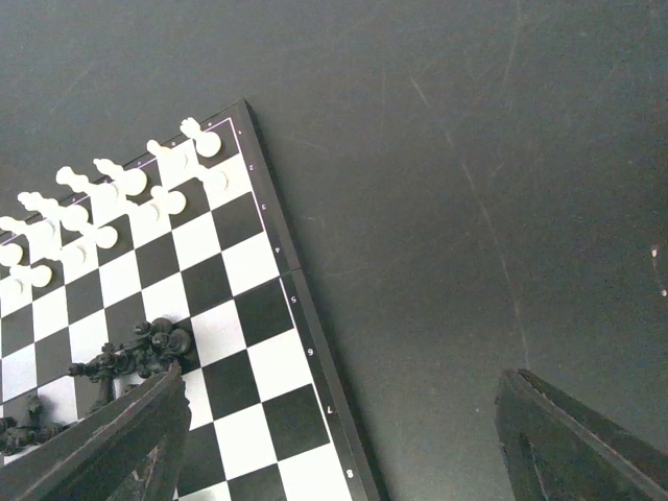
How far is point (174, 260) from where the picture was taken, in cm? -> It's about 27.0 centimetres away.
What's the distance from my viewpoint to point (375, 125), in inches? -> It's 10.7 inches away.
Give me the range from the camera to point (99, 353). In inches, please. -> Somewhere near 10.5 inches.
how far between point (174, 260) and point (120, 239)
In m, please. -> Just about 0.053 metres.
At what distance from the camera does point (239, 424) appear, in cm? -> About 22.5 centimetres from the camera.
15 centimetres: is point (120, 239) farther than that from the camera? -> yes
